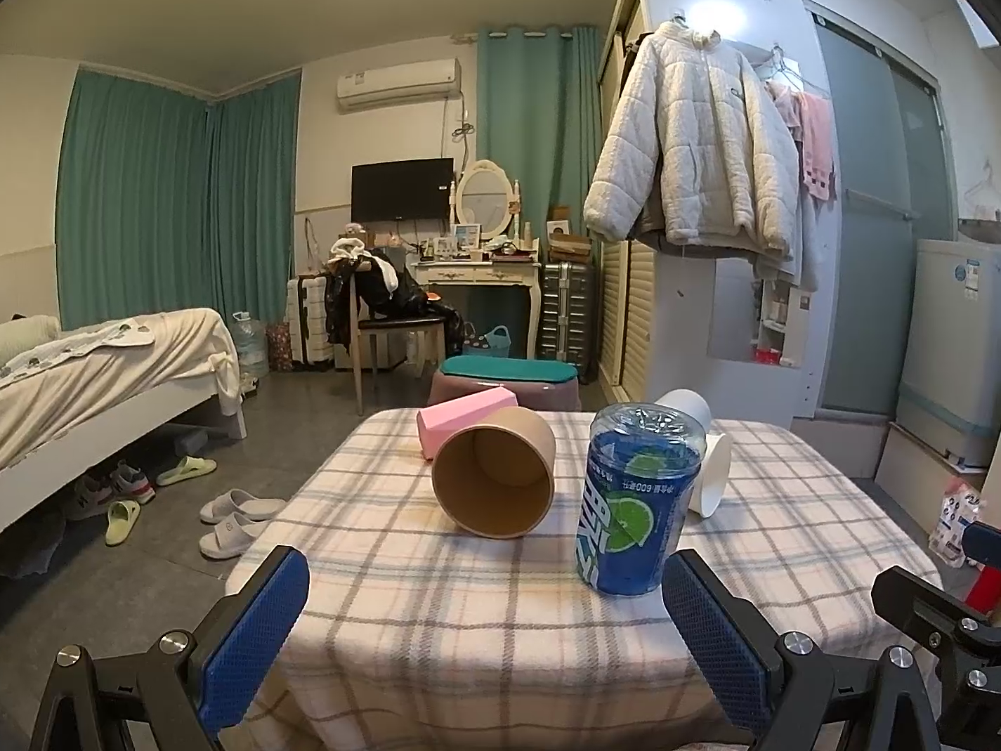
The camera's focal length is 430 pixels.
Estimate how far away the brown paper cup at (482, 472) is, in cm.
33.8
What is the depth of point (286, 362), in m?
2.827
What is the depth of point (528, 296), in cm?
251.7
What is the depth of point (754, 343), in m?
1.409
